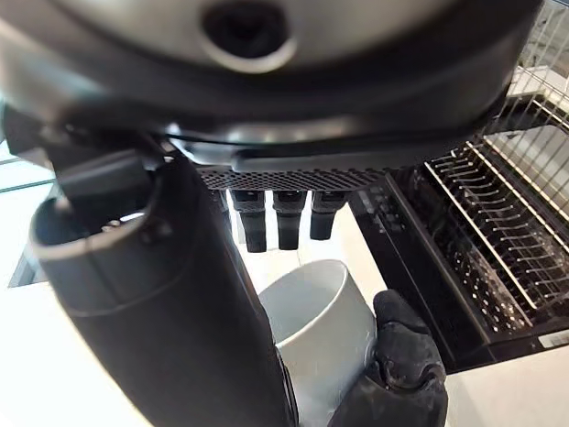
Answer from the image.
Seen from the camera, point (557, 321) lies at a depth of 0.334 m.
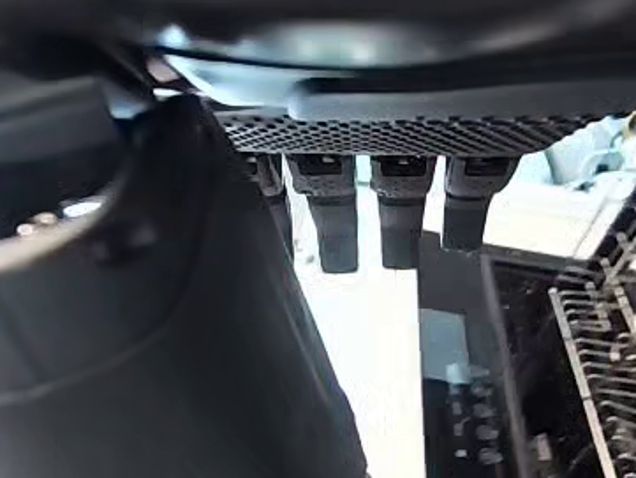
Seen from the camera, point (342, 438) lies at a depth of 0.085 m.
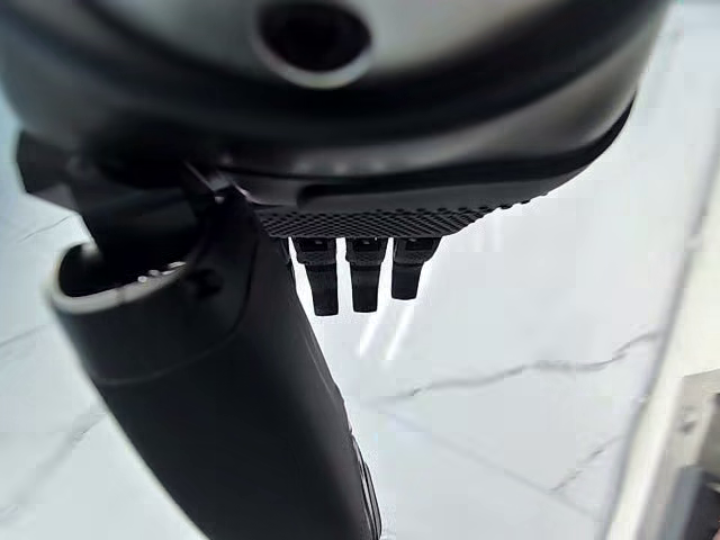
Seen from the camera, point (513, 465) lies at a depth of 0.470 m.
